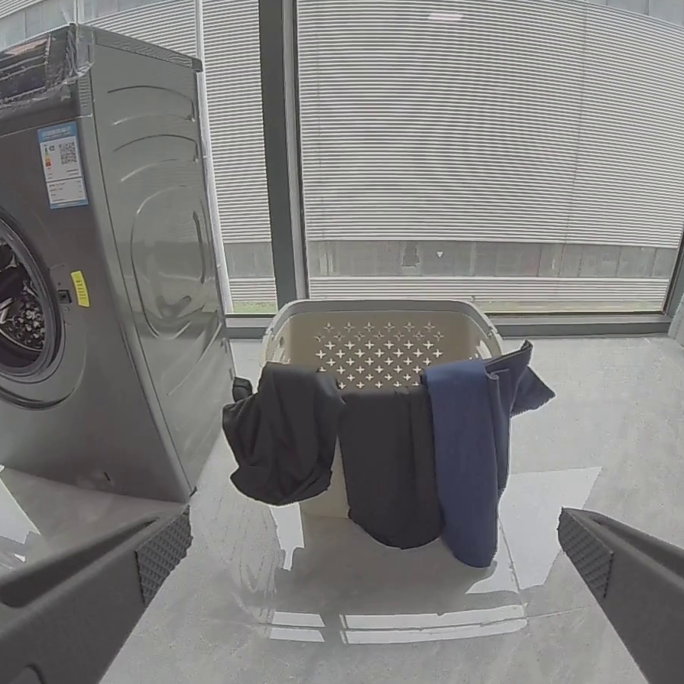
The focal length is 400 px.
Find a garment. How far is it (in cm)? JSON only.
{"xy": [474, 397], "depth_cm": 52.0}
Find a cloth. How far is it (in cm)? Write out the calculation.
Location: (280, 433)
Endpoints: (223, 424), (335, 444)
Size in the image = √((335 - 223)² + (444 - 424)²) = 114 px
Real size ≈ 16.6 cm
Depth = focal length · real size / size in the image = 400 · 16.6 / 114 = 58.2 cm
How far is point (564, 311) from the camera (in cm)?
140.5
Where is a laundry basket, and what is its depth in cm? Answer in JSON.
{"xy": [367, 344], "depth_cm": 79.9}
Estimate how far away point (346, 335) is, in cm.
79.1
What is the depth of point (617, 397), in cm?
101.0
